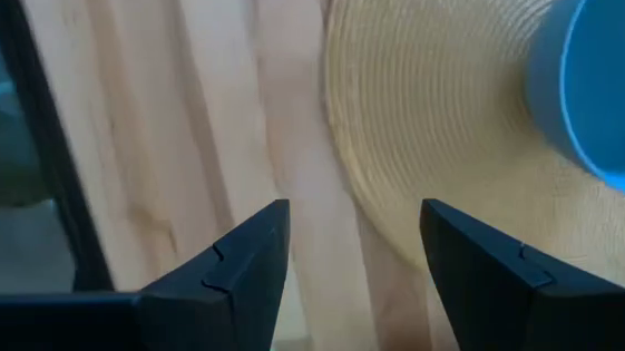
Robot: what's my move to the bowl @ <601, 88> in my own frame, on all axes? Reply in plain English.

19 centimetres right, 1 centimetre up and 16 centimetres forward, relative to the hand.

